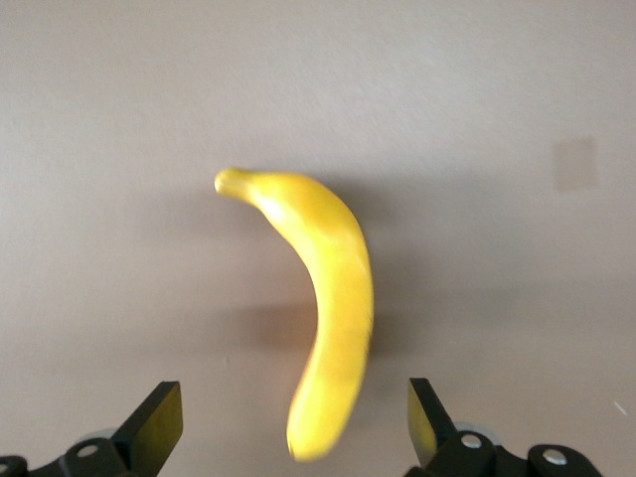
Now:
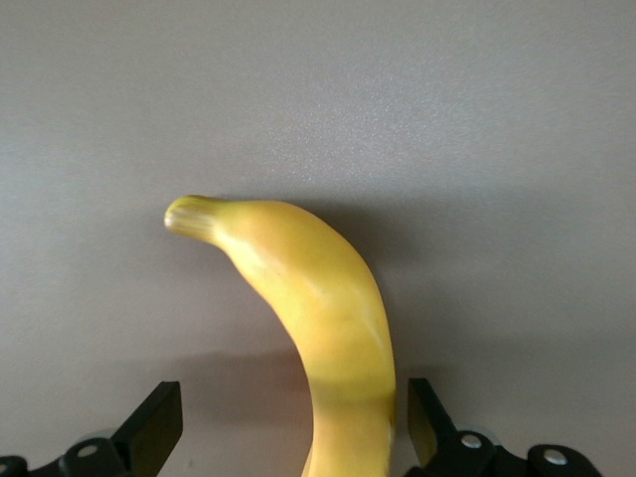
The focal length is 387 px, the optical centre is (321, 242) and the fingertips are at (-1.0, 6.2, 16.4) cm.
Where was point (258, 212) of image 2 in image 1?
[282, 181]
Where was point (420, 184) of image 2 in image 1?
[393, 163]
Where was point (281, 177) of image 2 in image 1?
[296, 156]
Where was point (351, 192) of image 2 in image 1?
[345, 168]
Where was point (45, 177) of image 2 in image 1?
[122, 153]
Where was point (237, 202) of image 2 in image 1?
[266, 173]
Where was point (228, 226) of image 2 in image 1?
[261, 190]
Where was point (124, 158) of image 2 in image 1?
[181, 141]
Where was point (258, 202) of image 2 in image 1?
[282, 173]
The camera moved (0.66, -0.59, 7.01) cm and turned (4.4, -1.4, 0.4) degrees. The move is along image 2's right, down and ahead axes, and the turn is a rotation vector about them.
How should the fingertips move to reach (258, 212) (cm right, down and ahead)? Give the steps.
In image 1: (282, 181)
Lens distortion: small
With the camera's turn undone = (282, 181) rotated by (-4.4, 1.4, -0.4) degrees = (292, 211)
Parallax in x = 292 − 258 = 34 px
Pixels from centre = 292 − 321 = -29 px
Depth = (focal length × move right − pixels from centre × move ahead) ÷ parallax = (387 × 0.66 − (-29) × 7.01) ÷ 34 = (255.42 − (-203.29)) ÷ 34 = 458.71 ÷ 34 = 13.5 cm
Right of the camera = (x − centre x) × depth ÷ focal length = (258 − 321) × 13.5 ÷ 387 = -2.2 cm
Down from the camera = (y − centre y) × depth ÷ focal length = (212 − 242) × 13.5 ÷ 387 = -1.0 cm
Offset = (right, down, depth) − fingertips = (-2.2, -1.0, 13.5) − (-1.0, 6.2, 16.4) = (-1.2, -7.2, -2.9) cm
Between the fingers? no
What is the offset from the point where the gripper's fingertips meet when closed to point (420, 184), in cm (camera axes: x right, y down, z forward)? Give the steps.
In image 1: (393, 163)
Lens distortion: small
With the camera's turn undone = (393, 163) rotated by (-4.4, 1.4, -0.4) degrees = (401, 193)
Parallax in x = 401 − 420 = -19 px
Pixels from centre = 401 − 321 = 80 px
Depth = (focal length × move right − pixels from centre × move ahead) ÷ parallax = (387 × 0.66 − 80 × 7.01) ÷ (-19) = (255.42 − 560.8) ÷ (-19) = -305.38 ÷ (-19) = 16.1 cm
Right of the camera = (x − centre x) × depth ÷ focal length = (420 − 321) × 16.1 ÷ 387 = 4.1 cm
Down from the camera = (y − centre y) × depth ÷ focal length = (184 − 242) × 16.1 ÷ 387 = -2.4 cm
Offset = (right, down, depth) − fingertips = (4.1, -2.4, 16.1) − (-1.0, 6.2, 16.4) = (5.1, -8.6, -0.3) cm
Between the fingers? no
